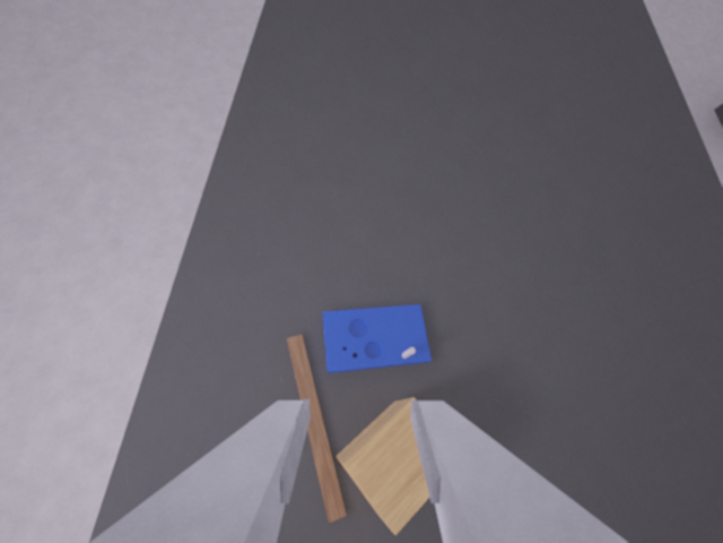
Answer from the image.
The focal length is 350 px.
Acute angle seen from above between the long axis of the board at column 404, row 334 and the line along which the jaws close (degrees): 7°
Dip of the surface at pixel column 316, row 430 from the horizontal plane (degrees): 0°
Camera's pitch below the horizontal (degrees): 65°
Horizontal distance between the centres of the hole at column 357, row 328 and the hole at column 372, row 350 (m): 0.034 m
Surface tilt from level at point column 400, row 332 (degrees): 0°
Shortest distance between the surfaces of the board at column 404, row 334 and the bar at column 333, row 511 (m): 0.020 m
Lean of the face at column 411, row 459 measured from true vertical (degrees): 90°
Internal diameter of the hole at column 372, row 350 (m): 0.022 m
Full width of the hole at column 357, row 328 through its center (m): 0.025 m
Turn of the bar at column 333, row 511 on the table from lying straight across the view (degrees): 73°
